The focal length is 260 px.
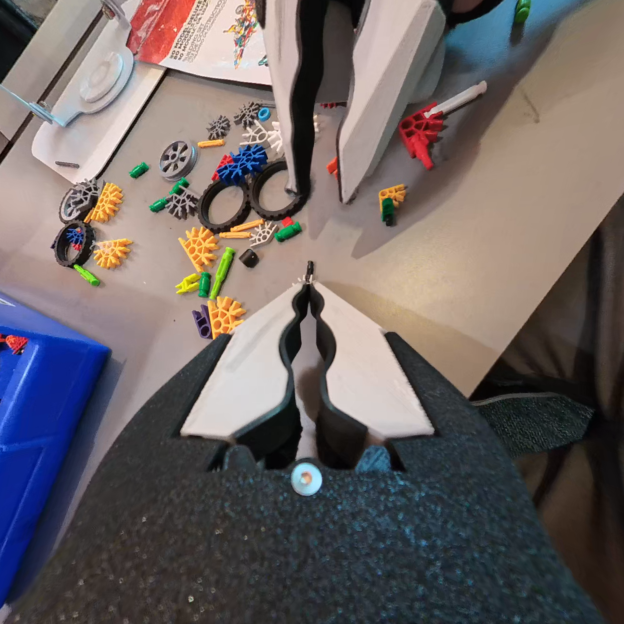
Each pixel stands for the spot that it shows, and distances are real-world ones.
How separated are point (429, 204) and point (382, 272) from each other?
4.5 centimetres

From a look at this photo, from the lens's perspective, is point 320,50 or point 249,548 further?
point 320,50

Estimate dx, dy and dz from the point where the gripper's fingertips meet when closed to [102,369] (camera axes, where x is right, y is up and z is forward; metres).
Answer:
(-0.161, -0.059, 0.049)

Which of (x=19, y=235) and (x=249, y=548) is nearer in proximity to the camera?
(x=249, y=548)

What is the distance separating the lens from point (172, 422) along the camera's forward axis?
0.066 metres

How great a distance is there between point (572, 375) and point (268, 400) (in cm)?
27.9

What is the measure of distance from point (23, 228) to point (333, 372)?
403 mm

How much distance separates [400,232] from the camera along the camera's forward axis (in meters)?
0.147

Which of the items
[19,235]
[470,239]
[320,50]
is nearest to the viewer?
[320,50]

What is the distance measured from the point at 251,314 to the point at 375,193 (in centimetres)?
10.6

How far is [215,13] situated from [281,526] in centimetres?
37.8

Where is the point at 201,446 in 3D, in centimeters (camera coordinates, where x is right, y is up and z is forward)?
(-2.6, -3.1, 6.1)

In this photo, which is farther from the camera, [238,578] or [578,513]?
[578,513]

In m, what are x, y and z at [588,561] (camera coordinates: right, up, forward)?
(0.184, -0.165, 0.174)

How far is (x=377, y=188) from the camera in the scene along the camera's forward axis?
0.158 m

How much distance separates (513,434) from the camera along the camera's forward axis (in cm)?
68.8

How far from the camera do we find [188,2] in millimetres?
258

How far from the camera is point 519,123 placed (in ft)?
0.452

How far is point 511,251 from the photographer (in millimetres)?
126

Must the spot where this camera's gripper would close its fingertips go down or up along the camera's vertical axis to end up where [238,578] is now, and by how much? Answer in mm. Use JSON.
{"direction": "down", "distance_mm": 56}

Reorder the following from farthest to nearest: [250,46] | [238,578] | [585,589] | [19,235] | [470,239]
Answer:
[19,235]
[250,46]
[585,589]
[470,239]
[238,578]

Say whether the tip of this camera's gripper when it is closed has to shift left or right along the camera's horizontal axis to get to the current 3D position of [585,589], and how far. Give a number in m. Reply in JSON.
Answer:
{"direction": "right", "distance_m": 0.177}

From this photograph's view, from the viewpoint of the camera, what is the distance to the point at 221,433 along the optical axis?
63 mm

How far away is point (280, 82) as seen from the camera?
0.113 meters

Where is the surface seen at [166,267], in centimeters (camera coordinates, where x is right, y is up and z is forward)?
(-11.2, 3.4, 20.2)

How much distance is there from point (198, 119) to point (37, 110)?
0.664 ft

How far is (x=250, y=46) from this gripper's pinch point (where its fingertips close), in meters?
0.218
